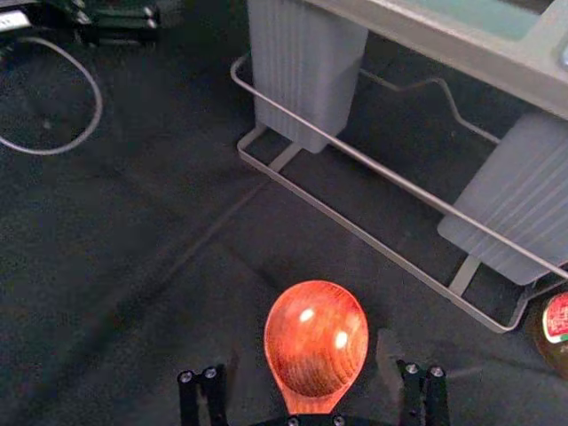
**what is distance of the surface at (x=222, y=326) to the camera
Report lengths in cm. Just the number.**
22.9

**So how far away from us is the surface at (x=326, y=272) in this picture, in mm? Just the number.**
248

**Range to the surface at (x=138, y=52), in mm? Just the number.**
369

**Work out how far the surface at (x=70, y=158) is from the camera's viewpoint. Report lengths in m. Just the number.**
0.296

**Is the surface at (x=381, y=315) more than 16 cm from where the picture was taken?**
Yes

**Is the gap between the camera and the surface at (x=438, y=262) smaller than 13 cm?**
No

